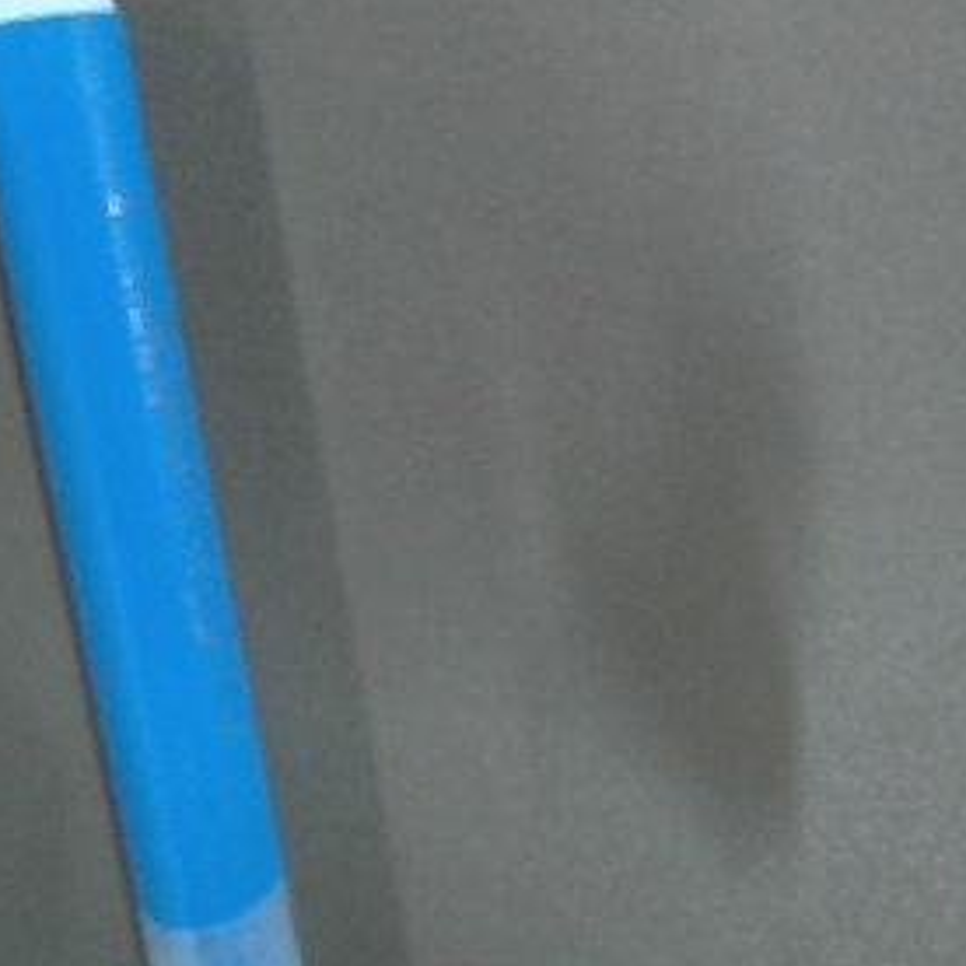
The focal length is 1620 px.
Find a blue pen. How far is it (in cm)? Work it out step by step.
Pixel: (43, 36)
Edges: (66, 567), (214, 539)
Size in pixels = sqrt((214 - 66)^2 + (567 - 539)^2) = 151 px
Real size: about 1.5 cm
Distance = focal length * real size / size in pixels = 1620 * 1.5 / 151 = 16.1 cm
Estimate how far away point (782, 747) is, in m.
0.185
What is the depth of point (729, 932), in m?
0.186
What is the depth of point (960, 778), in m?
0.187
